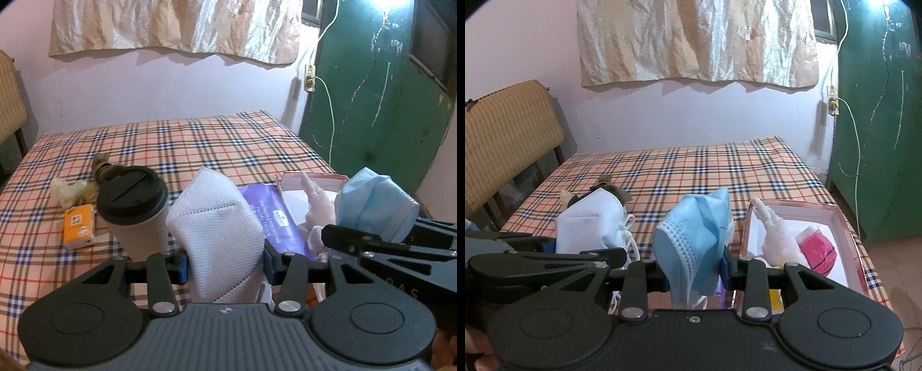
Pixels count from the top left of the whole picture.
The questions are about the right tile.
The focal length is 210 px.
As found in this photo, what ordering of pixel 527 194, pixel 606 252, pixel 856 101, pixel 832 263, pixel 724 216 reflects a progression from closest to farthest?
1. pixel 724 216
2. pixel 606 252
3. pixel 832 263
4. pixel 856 101
5. pixel 527 194

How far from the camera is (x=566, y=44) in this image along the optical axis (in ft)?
2.680

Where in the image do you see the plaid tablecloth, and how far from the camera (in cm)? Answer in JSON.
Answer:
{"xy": [693, 166], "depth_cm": 61.5}

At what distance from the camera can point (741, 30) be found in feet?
2.561

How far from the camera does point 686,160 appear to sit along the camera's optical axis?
64.6 cm

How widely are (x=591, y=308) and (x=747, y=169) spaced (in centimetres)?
56.1

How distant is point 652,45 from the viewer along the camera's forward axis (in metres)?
0.858

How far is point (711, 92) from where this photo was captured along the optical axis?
1.001 meters

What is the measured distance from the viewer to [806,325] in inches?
1.82

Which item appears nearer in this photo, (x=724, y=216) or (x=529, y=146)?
(x=724, y=216)

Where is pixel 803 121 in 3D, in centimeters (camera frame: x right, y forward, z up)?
(60.1, 102.3, 43.8)

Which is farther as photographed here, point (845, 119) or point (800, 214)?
point (845, 119)

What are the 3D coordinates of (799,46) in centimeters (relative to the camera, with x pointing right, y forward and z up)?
(52.7, 77.1, 77.9)

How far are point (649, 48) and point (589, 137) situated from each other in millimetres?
668

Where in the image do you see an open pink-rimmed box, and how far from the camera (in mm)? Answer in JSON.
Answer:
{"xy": [845, 226], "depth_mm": 319}

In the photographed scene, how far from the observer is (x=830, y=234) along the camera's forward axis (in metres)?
0.345

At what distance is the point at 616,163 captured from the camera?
2.238 ft

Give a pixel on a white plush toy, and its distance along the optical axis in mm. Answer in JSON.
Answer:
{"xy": [776, 237], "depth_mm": 287}

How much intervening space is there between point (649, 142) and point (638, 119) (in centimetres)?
14.7

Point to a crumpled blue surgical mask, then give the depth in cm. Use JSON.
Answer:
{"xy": [696, 234], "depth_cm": 9.7}

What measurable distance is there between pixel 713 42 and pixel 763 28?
10.81 inches
